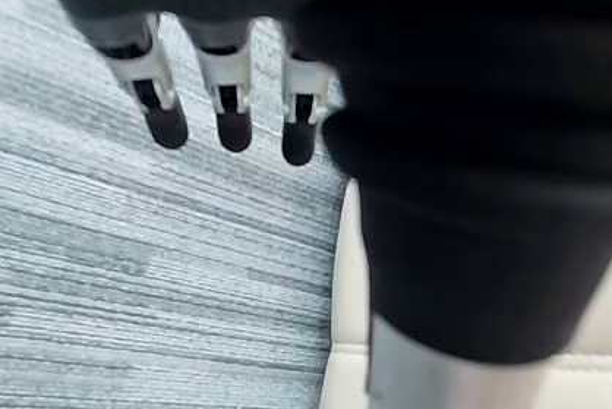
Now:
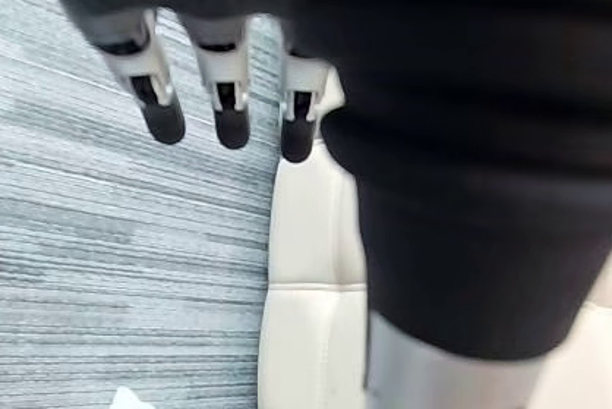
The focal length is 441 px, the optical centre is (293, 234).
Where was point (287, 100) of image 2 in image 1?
on the gripper
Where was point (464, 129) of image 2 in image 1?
on the gripper
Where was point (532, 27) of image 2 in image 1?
on the gripper
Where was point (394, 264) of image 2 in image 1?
on the gripper
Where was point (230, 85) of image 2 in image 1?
on the gripper
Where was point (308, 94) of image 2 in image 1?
on the gripper
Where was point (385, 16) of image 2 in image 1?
on the gripper
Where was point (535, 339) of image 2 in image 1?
on the gripper
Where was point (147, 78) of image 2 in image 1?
on the gripper
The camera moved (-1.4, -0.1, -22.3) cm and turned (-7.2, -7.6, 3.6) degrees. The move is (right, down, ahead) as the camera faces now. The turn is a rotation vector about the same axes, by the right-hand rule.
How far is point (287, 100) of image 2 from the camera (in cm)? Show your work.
In image 1: it moves with the camera, so can't triangulate
Depth by eye ≈ 14.7 cm
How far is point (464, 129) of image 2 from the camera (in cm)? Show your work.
In image 1: it moves with the camera, so can't triangulate
Depth by eye ≈ 5.0 cm
